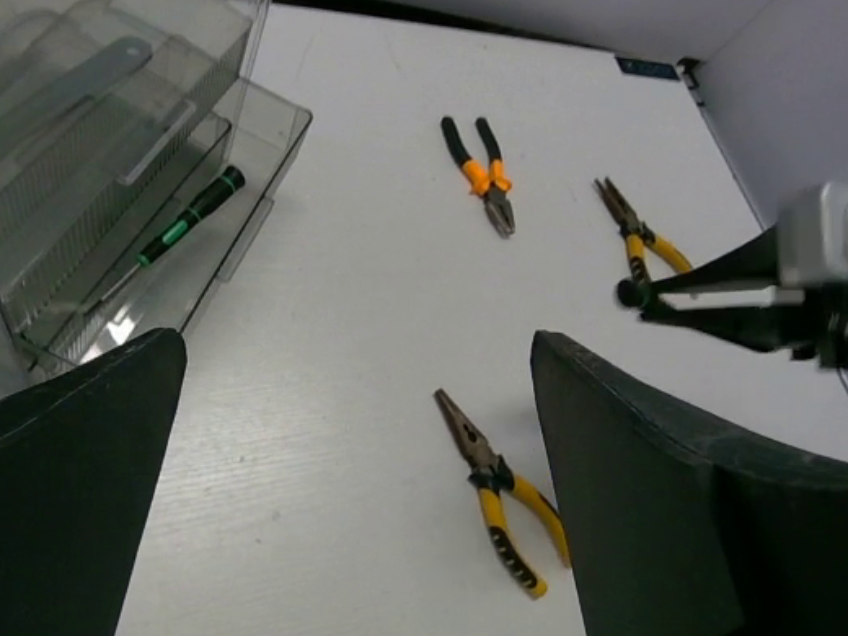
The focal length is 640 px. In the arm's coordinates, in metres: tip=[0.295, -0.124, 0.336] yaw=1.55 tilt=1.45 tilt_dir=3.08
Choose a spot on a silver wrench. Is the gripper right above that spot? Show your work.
Silver wrench: pixel (88, 75)
Where the gripper would land: (182, 546)
Offset right in the image ≈ -0.117 m
Offset up in the image ≈ 0.257 m
Image right, in the arm's axes = (cos(yaw), sin(yaw)) = (cos(1.55), sin(1.55)) = (0.021, 1.000)
Image up, in the arm's axes = (-sin(yaw), cos(yaw)) = (-1.000, 0.021)
Move = offset right × image right + offset up × image up = -0.117 × (0.021, 1.000) + 0.257 × (-1.000, 0.021) = (-0.259, -0.112) m
Goal = tip + move = (0.295, -0.124) + (-0.259, -0.112) = (0.036, -0.236) m
Length of the move = √((-0.259)² + (-0.112)²) = 0.282 m
Lined up (within 0.02 m)? 0.282 ≥ 0.02, so no
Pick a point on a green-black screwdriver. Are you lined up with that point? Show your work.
Green-black screwdriver: pixel (189, 214)
Where the gripper would land: (182, 546)
Offset right in the image ≈ -0.037 m
Offset up in the image ≈ 0.201 m
Image right, in the arm's axes = (cos(yaw), sin(yaw)) = (cos(1.55), sin(1.55)) = (0.021, 1.000)
Image up, in the arm's axes = (-sin(yaw), cos(yaw)) = (-1.000, 0.021)
Move = offset right × image right + offset up × image up = -0.037 × (0.021, 1.000) + 0.201 × (-1.000, 0.021) = (-0.202, -0.033) m
Goal = tip + move = (0.295, -0.124) + (-0.202, -0.033) = (0.093, -0.157) m
Length of the move = √((-0.202)² + (-0.033)²) = 0.205 m
Lined up (within 0.02 m)? 0.205 ≥ 0.02, so no
